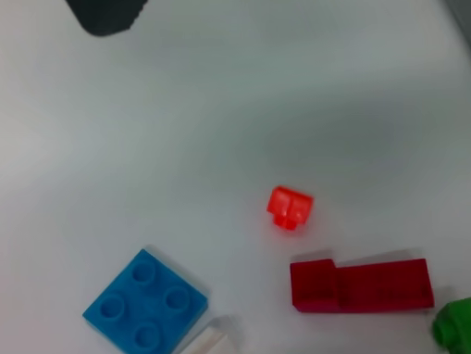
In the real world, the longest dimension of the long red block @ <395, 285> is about 48 millimeters.
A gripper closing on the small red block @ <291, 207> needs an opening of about 16 millimeters.
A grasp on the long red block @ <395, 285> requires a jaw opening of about 16 millimeters.
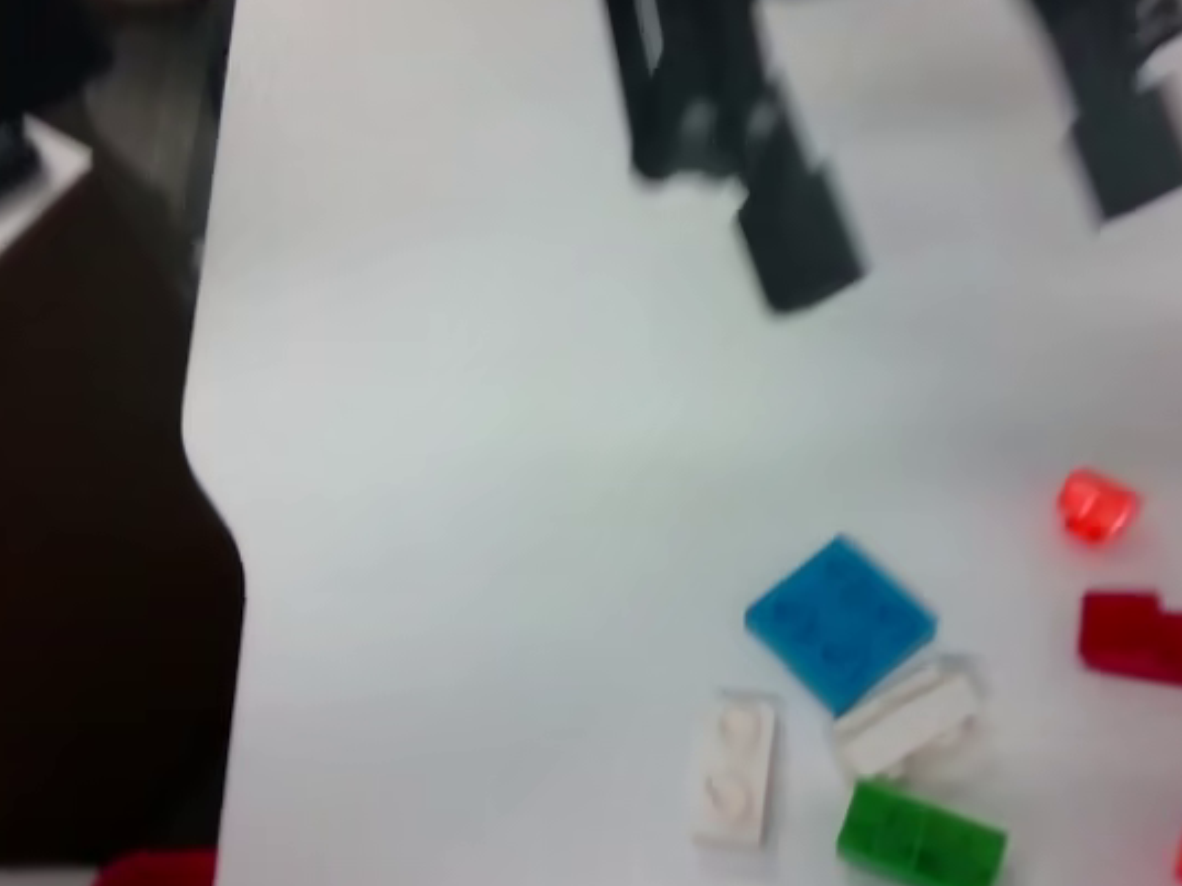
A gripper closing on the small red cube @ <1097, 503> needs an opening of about 16 millimeters.
